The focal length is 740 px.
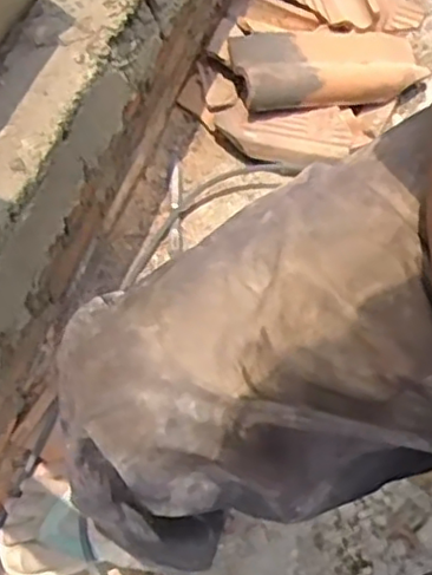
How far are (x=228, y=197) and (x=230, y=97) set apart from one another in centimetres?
15.4

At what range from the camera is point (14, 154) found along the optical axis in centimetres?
68.2

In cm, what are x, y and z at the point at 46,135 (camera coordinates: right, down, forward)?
(-16.1, -14.5, 69.2)

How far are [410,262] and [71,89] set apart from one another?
0.45m

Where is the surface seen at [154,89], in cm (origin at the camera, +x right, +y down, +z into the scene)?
(-8.1, -25.9, 94.8)

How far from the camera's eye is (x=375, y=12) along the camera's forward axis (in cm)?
112.4

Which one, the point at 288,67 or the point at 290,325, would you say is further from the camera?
the point at 288,67

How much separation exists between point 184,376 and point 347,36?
2.807ft

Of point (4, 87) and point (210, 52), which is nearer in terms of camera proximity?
point (4, 87)

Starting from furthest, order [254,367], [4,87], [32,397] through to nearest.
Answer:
[32,397], [4,87], [254,367]

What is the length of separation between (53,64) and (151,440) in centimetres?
45.9

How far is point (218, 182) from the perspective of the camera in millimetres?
1028

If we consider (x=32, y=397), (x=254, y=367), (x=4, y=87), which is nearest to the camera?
(x=254, y=367)

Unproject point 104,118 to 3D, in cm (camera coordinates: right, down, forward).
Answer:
(-12.0, -18.1, 78.2)

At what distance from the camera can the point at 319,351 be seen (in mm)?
382

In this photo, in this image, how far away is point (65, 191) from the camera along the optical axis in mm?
747

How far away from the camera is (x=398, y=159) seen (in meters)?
0.40

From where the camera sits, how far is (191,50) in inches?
40.85

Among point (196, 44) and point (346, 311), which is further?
point (196, 44)

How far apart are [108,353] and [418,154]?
198mm

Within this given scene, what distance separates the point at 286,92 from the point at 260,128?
61mm

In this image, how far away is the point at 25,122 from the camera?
0.69m

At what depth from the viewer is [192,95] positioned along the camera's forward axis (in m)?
1.07
